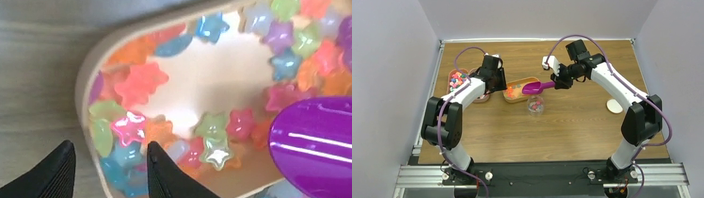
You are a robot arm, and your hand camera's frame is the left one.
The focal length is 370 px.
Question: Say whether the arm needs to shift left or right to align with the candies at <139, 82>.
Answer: right

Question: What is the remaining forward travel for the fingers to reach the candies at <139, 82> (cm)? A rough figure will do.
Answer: approximately 6cm

